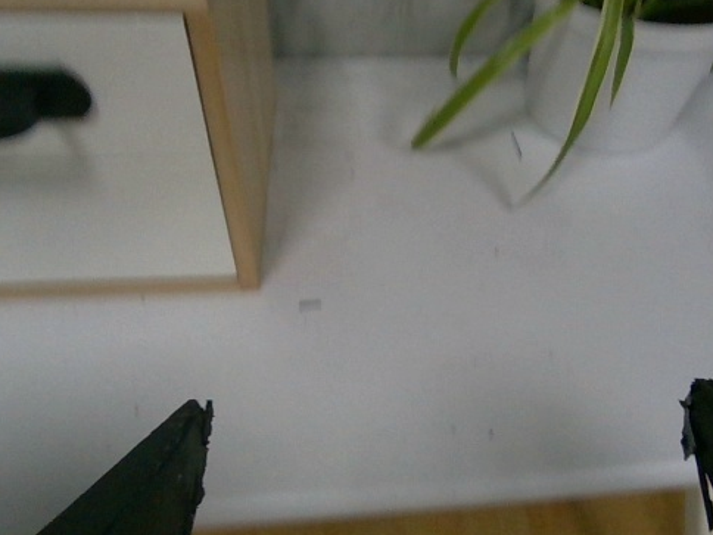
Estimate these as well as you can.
Locate the drawer with one point. -> [50, 78]
